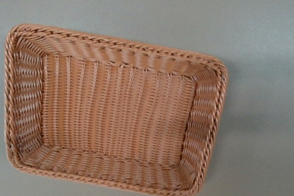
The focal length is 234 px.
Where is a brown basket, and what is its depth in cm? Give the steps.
Location: (204, 115)
Edges: (4, 93), (217, 130)
Apparent size = √((217 - 4)² + (130 - 93)²) = 216 px
Real size ≈ 34.7 cm
Depth = focal length × real size / apparent size = 234 × 34.7 / 216 = 37.6 cm
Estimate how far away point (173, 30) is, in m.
0.398
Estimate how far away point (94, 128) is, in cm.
44.3
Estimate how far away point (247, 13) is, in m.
0.388
